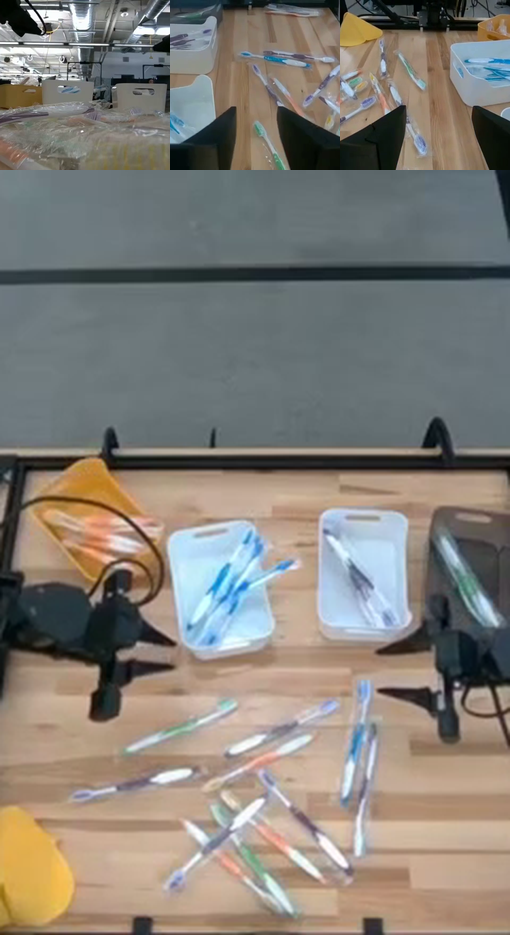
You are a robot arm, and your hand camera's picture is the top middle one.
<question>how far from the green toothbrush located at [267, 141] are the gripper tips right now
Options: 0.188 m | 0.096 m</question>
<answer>0.188 m</answer>
